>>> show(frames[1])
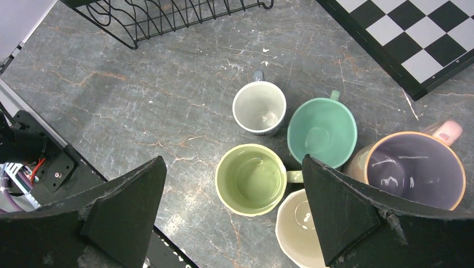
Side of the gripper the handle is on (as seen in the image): right
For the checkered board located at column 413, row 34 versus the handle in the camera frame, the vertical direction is up.
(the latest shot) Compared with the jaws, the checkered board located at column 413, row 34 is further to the right in the image.
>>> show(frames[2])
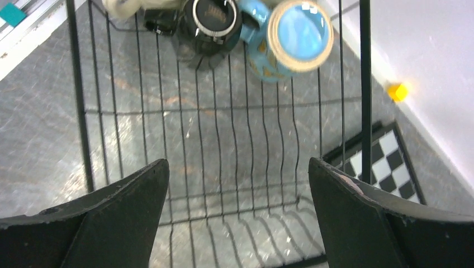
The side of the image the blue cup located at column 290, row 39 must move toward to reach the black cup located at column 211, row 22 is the left.
